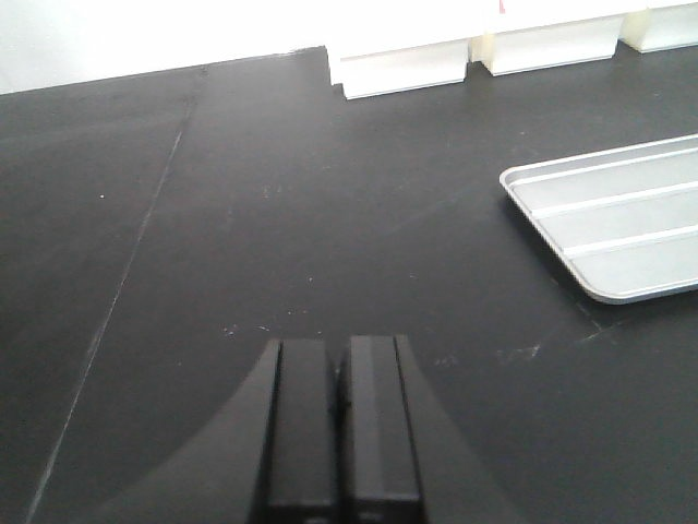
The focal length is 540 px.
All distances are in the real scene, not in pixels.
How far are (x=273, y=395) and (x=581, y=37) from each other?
0.58 meters

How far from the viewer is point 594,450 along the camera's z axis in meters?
0.23

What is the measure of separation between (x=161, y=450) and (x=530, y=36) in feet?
1.66

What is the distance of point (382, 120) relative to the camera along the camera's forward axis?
52.7 centimetres

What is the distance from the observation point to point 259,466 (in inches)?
2.84

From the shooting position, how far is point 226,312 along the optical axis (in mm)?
330

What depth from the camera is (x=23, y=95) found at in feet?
2.48

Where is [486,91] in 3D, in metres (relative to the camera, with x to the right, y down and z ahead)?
(0.150, -0.152, 0.552)

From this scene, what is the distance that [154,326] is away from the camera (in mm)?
328

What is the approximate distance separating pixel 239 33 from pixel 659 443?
0.69 m

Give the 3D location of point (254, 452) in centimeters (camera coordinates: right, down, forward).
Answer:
(-1.2, 3.0, 7.5)

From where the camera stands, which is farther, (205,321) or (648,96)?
(648,96)

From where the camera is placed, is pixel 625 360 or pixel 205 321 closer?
pixel 625 360

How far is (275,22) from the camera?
73.6 cm

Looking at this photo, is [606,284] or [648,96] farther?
[648,96]

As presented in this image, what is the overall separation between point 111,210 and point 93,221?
0.02 m

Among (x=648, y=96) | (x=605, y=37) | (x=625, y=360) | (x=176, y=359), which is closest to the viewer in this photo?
(x=625, y=360)

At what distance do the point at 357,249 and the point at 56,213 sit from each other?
0.886 ft

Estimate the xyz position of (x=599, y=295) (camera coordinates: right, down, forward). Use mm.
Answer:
(139, 30, 293)

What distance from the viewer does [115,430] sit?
0.886 feet

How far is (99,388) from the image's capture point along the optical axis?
0.29m

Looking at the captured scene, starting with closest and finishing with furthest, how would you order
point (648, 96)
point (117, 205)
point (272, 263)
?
1. point (272, 263)
2. point (117, 205)
3. point (648, 96)

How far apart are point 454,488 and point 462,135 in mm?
438
